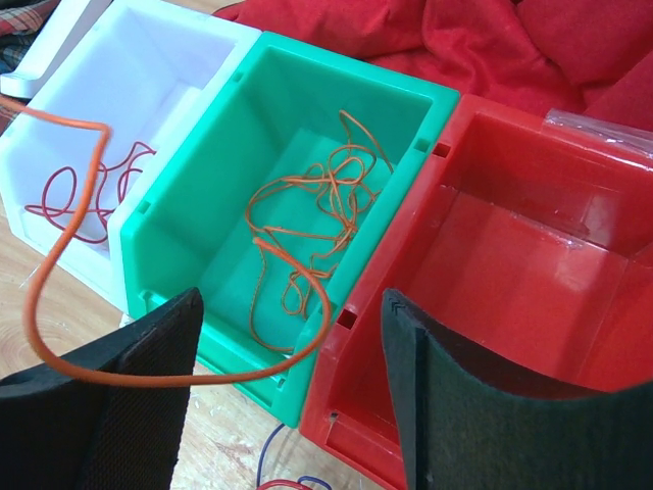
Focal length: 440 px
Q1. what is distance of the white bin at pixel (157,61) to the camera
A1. 32.6 centimetres

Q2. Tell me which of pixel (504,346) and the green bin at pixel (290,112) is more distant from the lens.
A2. the green bin at pixel (290,112)

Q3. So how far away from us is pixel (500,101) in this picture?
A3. 28.1 centimetres

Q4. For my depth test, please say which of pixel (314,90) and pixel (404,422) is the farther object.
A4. pixel (314,90)

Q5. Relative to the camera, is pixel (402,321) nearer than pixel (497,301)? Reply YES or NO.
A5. YES

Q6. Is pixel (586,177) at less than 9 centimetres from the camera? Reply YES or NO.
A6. NO

